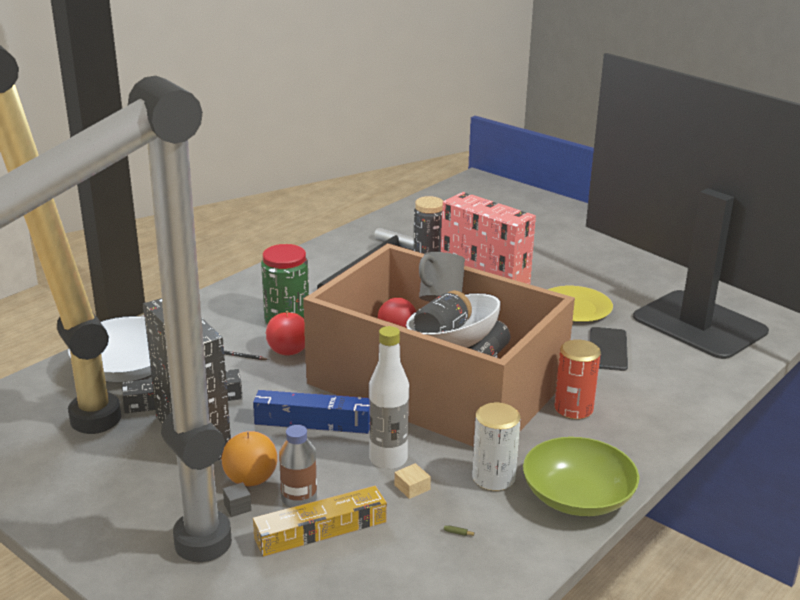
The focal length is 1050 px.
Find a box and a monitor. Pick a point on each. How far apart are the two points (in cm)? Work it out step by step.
Box: pixel (489, 236), depth ≈ 201.7 cm
Monitor: pixel (700, 194), depth ≈ 191.8 cm
Difference in the image plane ≈ 38.4 cm
Depth difference = 201.7 − 191.8 = 9.9 cm
Total distance = √(difference in the image plane² + depth difference²) = √(38.4² + 9.9²) = 39.7 cm
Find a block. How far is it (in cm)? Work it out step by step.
Pixel: (412, 481)
Edges: (397, 487), (427, 474)
Apparent size = √((427 − 397)² + (487 − 474)²) = 33 px
True size ≈ 5.0 cm
Distance from the camera = focal length × true size ÷ apparent size = 1050 × 5.0 ÷ 33 = 159.1 cm
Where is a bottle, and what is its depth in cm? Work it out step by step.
Pixel: (389, 404)
Edges: (369, 397), (408, 397)
Apparent size = 408 − 369 = 39 px
True size ≈ 5.9 cm
Distance from the camera = focal length × true size ÷ apparent size = 1050 × 5.9 ÷ 39 = 158.8 cm
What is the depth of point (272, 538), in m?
1.453
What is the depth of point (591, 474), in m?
1.623
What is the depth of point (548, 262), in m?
2.284
